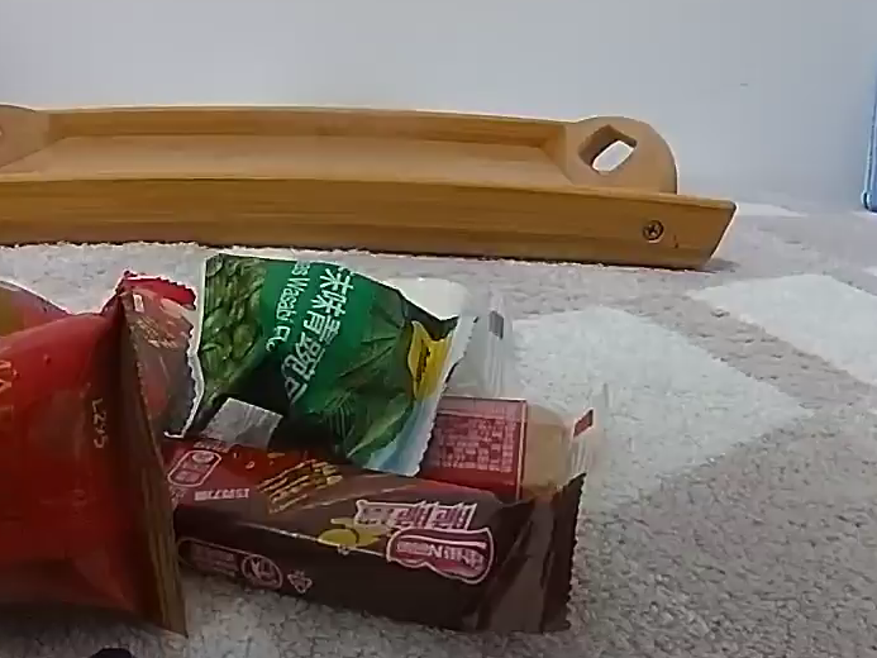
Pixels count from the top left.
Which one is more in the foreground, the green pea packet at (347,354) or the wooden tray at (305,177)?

the green pea packet

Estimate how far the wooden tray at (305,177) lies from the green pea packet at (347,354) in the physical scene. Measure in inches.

6.3 in

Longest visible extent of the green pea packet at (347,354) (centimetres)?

5.8 cm

